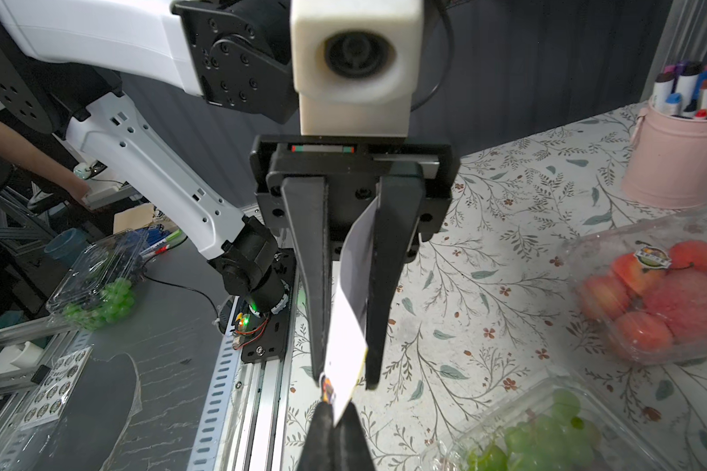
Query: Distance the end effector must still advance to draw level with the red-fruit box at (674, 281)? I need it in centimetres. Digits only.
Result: 17.6
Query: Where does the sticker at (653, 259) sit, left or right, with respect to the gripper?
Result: right
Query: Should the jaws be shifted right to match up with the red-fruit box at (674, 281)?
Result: Yes.
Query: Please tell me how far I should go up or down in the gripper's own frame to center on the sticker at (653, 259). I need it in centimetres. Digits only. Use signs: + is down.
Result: 4.5
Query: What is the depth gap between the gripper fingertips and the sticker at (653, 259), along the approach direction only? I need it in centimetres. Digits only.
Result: 18.8
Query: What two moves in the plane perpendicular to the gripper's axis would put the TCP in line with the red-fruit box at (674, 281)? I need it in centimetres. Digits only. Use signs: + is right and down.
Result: 30.9, 6.0
